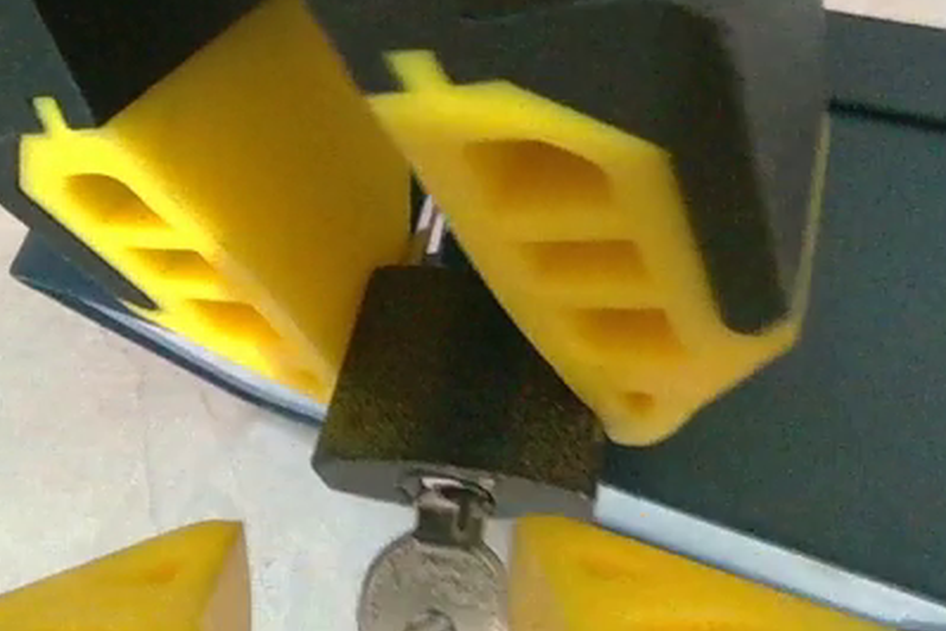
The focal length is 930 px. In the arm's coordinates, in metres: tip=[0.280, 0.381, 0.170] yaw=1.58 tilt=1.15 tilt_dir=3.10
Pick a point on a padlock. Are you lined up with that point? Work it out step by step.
Padlock: at (454, 402)
Where the gripper would land if lowered straight down: (369, 593)
Gap right in the image ≈ 0.008 m
Gap up in the image ≈ 0.017 m
Image right, in the arm's axes = (cos(yaw), sin(yaw)) = (cos(1.58), sin(1.58)) = (-0.009, 1.000)
Image up, in the arm's axes = (-sin(yaw), cos(yaw)) = (-1.000, -0.009)
Move = gap right * image right + gap up * image up = 0.008 * (-0.009, 1.000) + 0.017 * (-1.000, -0.009) = (-0.017, 0.008) m
Goal = tip + move = (0.280, 0.381) + (-0.017, 0.008) = (0.263, 0.389) m
Length of the move = sqrt((-0.017)^2 + 0.008^2) = 0.019 m
Lined up (within 0.02 m)? 0.019 < 0.02, so yes
